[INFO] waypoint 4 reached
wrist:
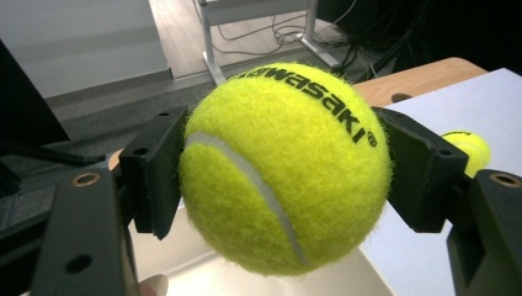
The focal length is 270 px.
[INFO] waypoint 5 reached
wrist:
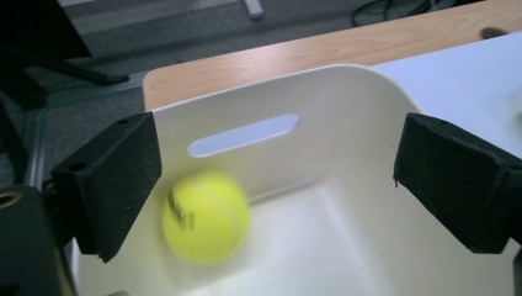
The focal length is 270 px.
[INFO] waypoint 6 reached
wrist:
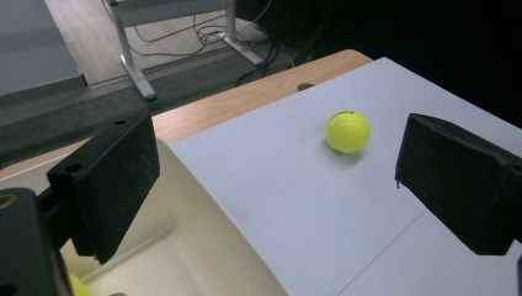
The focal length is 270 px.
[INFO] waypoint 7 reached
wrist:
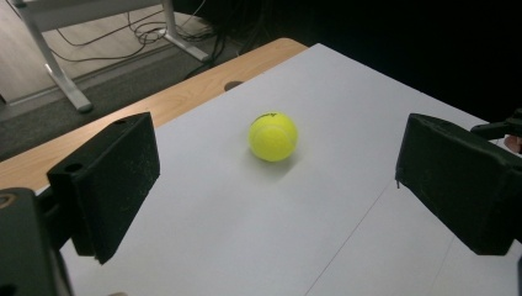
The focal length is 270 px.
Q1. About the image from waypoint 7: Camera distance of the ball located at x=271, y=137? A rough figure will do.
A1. around 33 centimeters

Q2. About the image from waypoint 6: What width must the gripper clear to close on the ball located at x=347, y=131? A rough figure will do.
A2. around 6 centimeters

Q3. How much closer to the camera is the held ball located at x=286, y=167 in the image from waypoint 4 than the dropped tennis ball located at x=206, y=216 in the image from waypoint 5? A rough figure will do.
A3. 15 centimeters

